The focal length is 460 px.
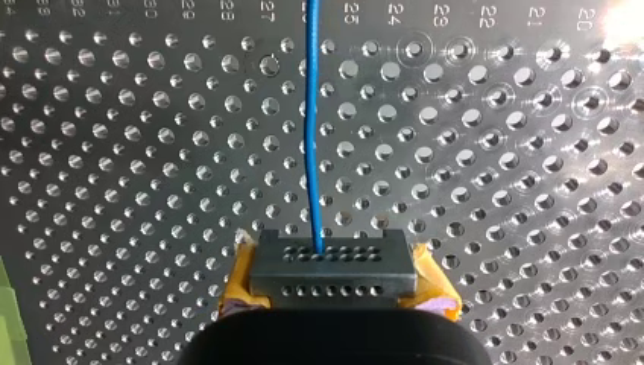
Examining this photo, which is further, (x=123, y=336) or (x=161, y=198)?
(x=123, y=336)

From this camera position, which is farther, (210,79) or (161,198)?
(161,198)

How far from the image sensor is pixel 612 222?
0.742ft

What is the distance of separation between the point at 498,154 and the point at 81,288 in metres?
0.276

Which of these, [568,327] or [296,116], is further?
[568,327]

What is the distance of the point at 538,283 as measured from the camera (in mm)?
247

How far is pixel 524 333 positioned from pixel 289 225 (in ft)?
0.483

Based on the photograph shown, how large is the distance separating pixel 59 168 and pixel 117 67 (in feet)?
0.254

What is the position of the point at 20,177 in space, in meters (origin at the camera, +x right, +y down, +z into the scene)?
(-0.186, -0.011, 0.281)

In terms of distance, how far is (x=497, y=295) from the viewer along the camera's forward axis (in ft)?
0.835

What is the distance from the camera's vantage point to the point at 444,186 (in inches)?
9.24

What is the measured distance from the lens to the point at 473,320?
0.864ft

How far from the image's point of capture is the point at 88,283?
1.010 ft

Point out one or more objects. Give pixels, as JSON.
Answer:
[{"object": "blue cable", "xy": [310, 137]}]

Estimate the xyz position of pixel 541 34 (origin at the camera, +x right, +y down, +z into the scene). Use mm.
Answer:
(94, -70, 199)

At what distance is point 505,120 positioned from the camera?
216 mm

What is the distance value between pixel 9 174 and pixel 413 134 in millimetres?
246

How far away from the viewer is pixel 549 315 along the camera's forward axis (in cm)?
25.3
